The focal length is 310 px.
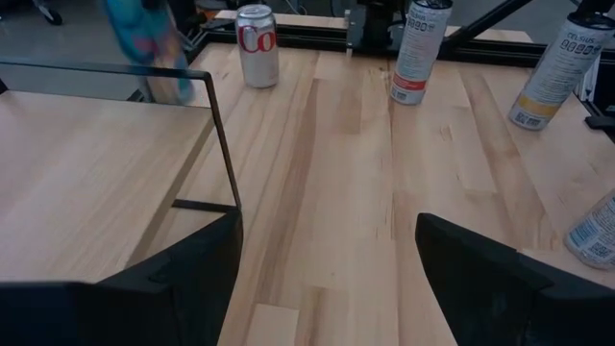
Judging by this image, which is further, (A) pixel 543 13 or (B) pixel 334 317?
(A) pixel 543 13

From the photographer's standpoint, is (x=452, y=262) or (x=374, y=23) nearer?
(x=452, y=262)

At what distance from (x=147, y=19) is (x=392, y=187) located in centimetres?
31.6

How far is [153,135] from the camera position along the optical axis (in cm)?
24.1

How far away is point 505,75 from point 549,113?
0.593 feet

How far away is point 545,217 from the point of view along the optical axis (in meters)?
0.37

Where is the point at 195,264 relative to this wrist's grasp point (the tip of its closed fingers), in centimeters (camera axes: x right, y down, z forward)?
(-3.5, 0.0, -4.1)

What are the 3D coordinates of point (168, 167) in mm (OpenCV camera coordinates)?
(-98, -6, 217)

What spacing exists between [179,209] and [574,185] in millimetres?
513

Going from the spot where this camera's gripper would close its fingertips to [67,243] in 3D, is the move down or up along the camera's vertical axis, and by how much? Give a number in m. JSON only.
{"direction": "down", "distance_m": 0.019}

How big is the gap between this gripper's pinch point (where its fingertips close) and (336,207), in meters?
0.27

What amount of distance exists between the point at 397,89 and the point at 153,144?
0.41m

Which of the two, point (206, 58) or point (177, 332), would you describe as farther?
point (206, 58)

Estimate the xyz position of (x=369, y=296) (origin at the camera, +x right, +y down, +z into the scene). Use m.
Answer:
(0.059, 0.119, 0.306)

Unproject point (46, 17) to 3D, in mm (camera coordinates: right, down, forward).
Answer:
(-2418, -1457, 2836)

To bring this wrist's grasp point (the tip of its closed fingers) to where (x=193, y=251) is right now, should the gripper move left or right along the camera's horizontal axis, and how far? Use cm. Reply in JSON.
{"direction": "left", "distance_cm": 3.7}

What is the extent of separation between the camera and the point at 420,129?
0.48 meters

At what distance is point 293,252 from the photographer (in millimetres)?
337

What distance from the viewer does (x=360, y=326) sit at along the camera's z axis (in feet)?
0.94

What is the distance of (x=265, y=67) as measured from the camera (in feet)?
1.72

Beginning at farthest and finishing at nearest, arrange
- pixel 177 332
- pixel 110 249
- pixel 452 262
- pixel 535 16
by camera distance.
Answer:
pixel 535 16 → pixel 110 249 → pixel 452 262 → pixel 177 332

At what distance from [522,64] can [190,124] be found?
2.219 feet

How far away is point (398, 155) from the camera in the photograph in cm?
44.3

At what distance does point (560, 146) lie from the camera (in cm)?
46.2

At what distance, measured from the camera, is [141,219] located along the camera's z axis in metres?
0.19

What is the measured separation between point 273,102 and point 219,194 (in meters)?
0.21

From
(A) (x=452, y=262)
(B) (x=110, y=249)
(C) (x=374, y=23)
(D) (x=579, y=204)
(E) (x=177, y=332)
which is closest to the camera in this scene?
(E) (x=177, y=332)
